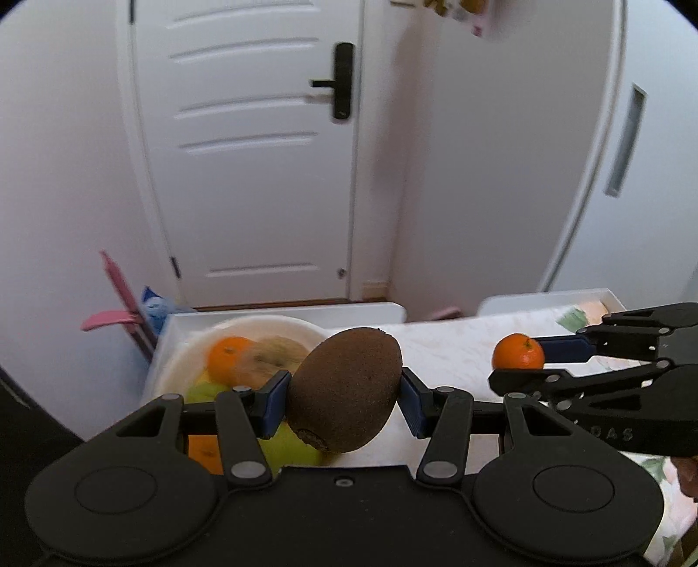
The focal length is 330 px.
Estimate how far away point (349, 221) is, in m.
1.272
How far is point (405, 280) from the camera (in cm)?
127.5
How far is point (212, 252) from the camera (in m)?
1.272
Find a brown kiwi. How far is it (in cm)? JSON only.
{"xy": [343, 392], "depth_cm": 12.6}
